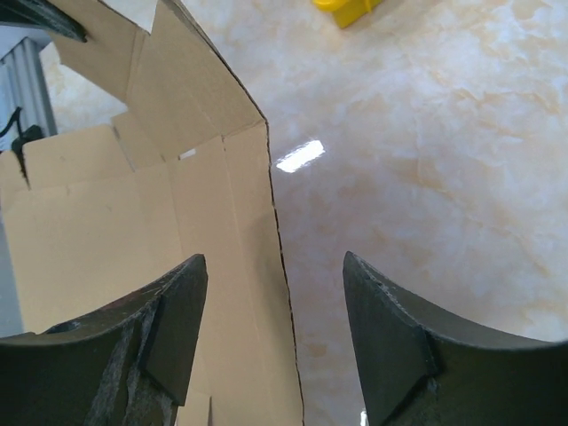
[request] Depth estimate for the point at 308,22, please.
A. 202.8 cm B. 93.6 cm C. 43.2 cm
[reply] C.
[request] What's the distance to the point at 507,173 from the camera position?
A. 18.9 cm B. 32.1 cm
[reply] B.
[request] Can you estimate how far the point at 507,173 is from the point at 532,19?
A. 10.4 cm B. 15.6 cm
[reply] B.
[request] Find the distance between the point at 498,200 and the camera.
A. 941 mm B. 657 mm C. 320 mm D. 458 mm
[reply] C.
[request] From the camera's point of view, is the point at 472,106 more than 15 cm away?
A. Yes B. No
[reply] A.
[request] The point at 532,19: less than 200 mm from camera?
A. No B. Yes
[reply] A.
